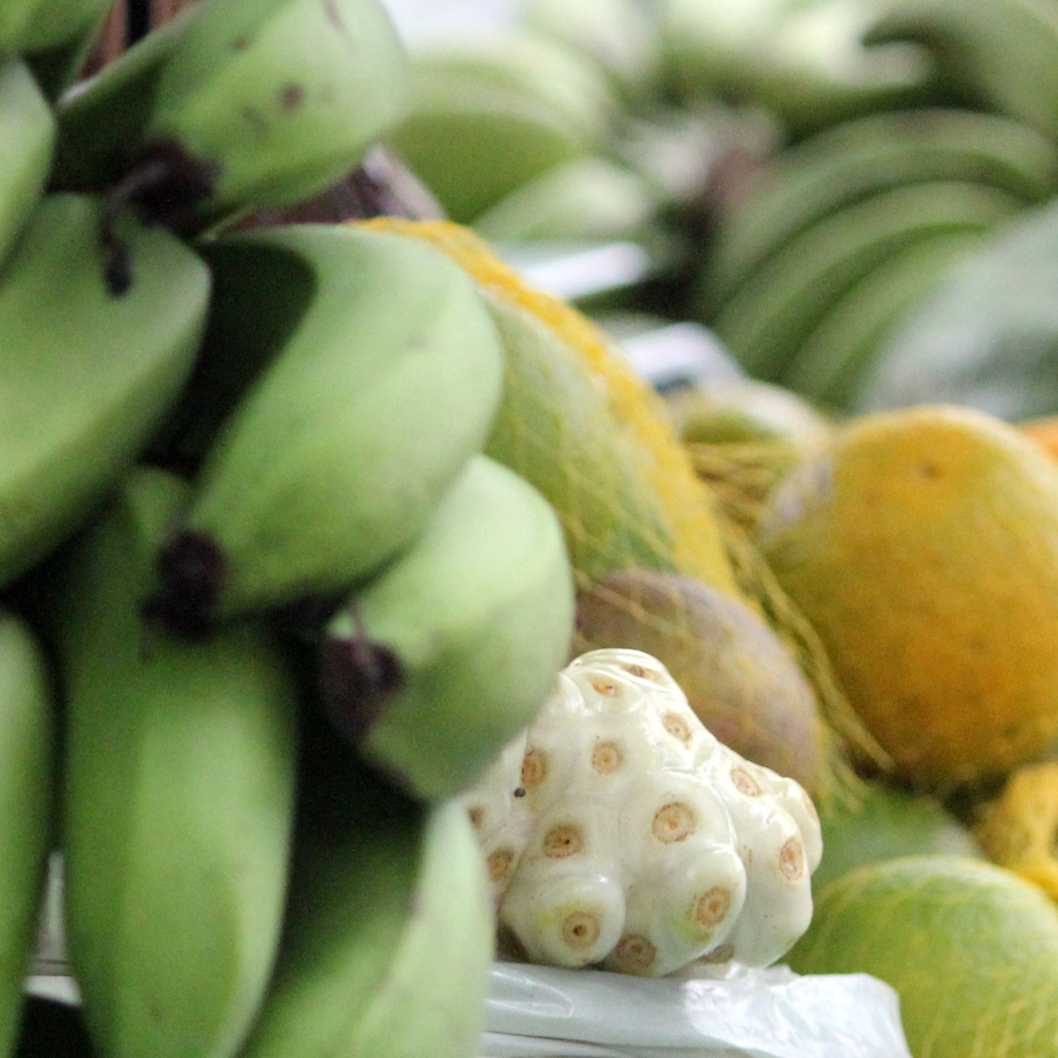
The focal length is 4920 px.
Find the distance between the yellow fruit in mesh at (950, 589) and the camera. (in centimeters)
112.1
